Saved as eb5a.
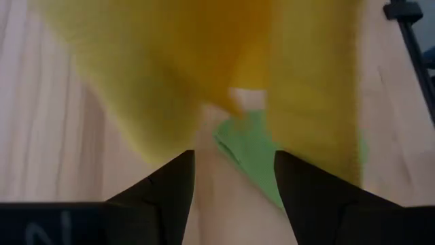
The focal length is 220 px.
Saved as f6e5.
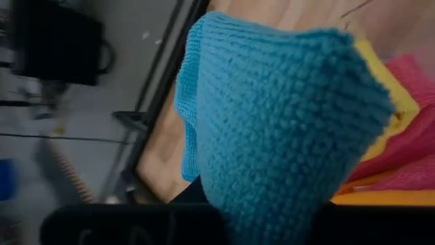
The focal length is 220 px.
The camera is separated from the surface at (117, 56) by one hundred ninety centimetres.
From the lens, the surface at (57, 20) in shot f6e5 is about one hundred sixty-two centimetres away.
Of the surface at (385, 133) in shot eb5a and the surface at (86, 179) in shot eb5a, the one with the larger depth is the surface at (385, 133) in shot eb5a.
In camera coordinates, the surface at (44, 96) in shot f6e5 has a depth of two hundred fifty-three centimetres.
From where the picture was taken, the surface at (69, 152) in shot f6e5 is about two hundred thirty-eight centimetres away.
